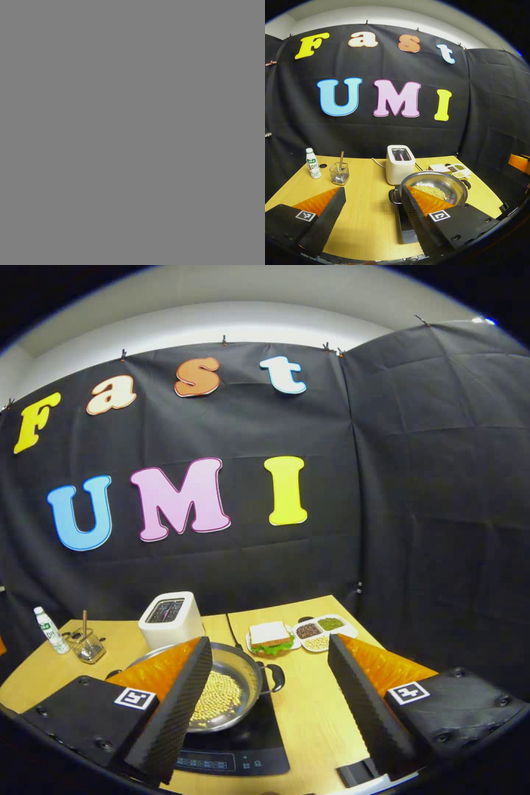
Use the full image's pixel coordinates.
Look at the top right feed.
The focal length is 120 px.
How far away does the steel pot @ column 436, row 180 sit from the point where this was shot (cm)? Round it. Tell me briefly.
49cm from the camera.

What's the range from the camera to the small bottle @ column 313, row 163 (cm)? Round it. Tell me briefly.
Depth: 46cm.

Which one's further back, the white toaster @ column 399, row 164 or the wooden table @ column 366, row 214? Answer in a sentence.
The more distant is the white toaster.

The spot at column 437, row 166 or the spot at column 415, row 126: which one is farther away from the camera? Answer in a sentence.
The spot at column 415, row 126 is farther.

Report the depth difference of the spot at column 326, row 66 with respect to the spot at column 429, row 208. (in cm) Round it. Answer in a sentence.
Depth difference is 56cm.

